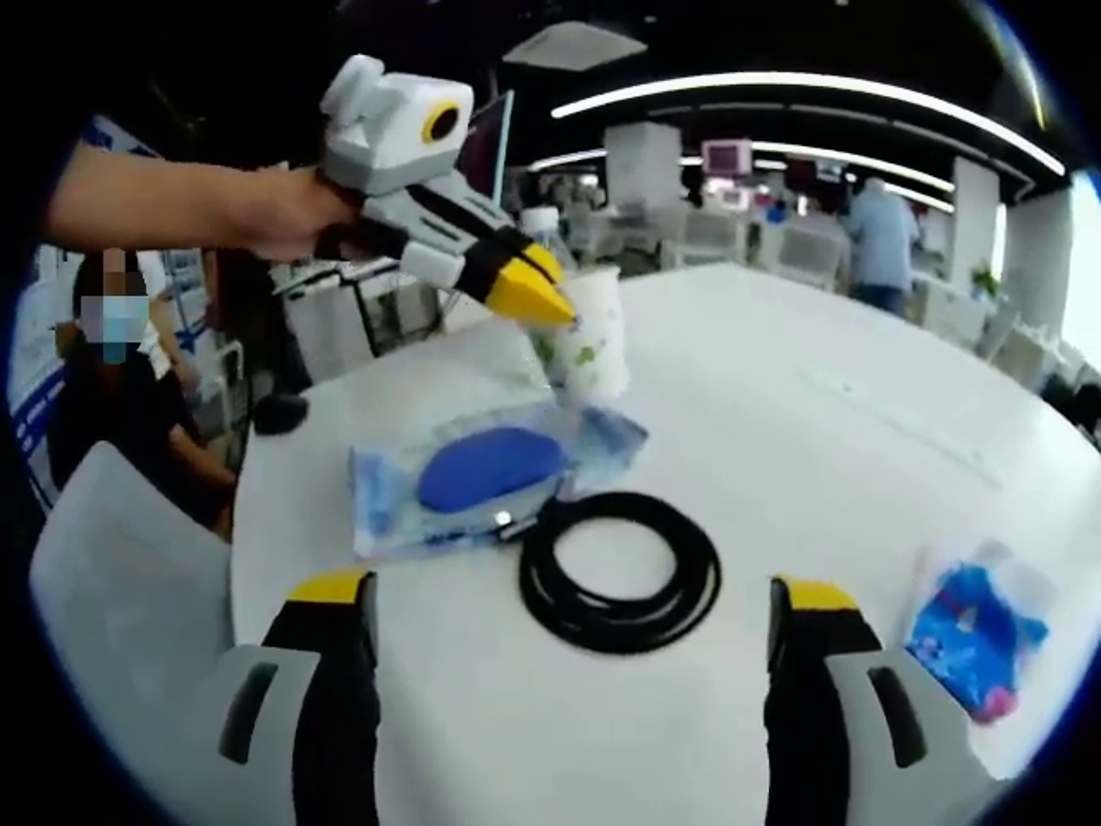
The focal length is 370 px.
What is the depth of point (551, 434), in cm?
29.3
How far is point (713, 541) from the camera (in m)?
0.203
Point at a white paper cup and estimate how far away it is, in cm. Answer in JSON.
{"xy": [582, 353], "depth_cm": 21.3}
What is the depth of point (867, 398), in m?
0.316
